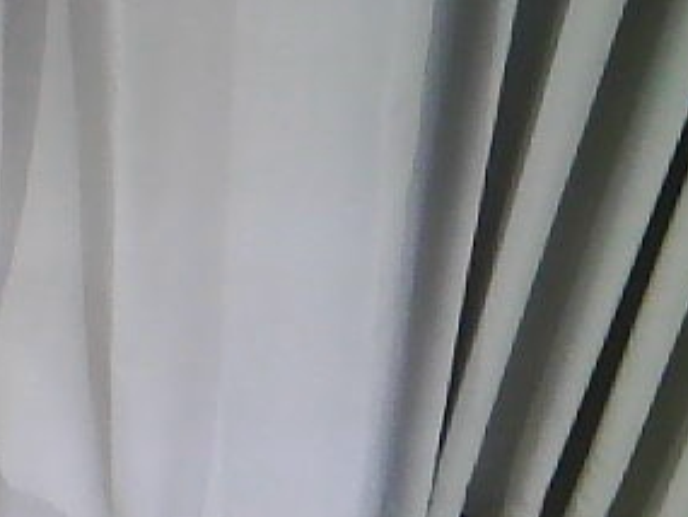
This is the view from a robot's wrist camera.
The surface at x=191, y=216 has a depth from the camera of 93.4 centimeters.
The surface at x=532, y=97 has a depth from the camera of 107.7 centimeters.
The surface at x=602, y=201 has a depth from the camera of 115.1 centimeters.
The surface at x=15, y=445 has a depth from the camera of 98.8 centimeters.
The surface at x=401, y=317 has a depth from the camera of 111.1 centimeters.
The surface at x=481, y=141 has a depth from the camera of 105.4 centimeters.
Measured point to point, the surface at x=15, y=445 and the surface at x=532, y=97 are 53.5 centimeters apart.
